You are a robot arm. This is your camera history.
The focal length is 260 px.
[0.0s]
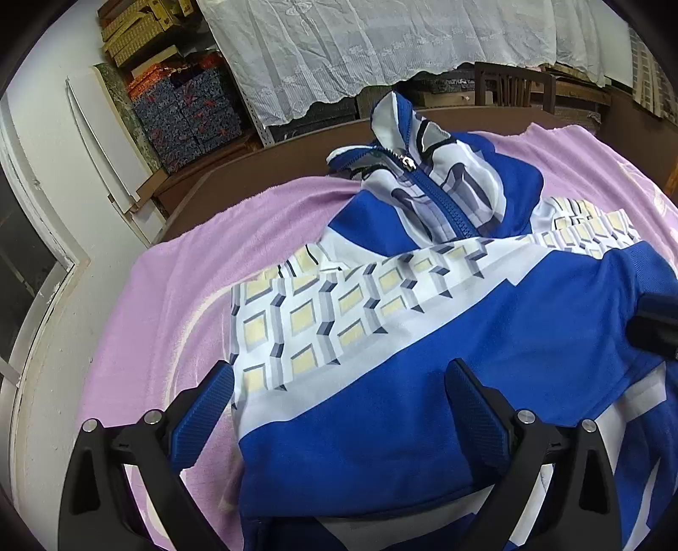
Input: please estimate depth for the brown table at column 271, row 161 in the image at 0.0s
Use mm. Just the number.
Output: 409
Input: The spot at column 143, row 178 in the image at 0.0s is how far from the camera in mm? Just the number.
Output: 945
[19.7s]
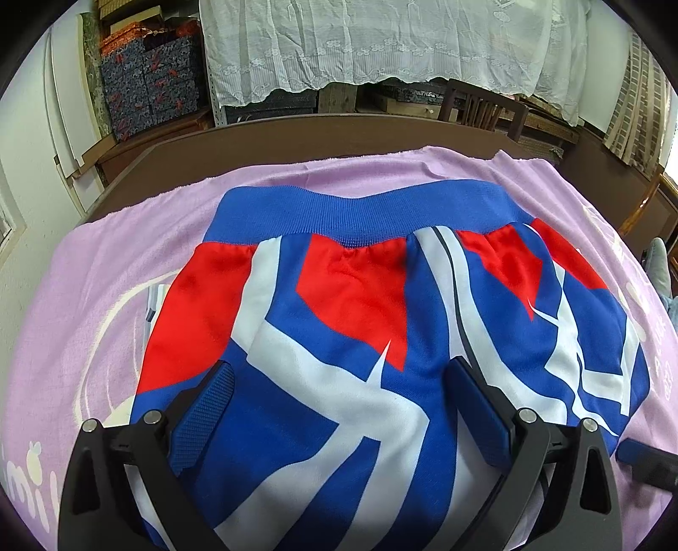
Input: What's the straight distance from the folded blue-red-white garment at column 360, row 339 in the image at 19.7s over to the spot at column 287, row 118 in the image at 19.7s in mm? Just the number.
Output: 486
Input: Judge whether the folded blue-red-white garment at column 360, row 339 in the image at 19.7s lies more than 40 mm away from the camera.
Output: Yes.
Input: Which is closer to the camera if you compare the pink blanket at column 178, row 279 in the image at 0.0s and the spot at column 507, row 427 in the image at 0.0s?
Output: spot at column 507, row 427 in the image at 0.0s
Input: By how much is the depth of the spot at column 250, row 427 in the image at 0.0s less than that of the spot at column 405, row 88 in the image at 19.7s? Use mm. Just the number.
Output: 702
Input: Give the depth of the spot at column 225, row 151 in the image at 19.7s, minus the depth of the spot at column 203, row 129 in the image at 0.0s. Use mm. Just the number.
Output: -636
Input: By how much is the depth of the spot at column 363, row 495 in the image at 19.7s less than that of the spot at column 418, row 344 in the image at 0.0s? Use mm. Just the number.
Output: 47
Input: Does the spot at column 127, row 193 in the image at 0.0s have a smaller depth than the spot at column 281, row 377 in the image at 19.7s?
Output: No.
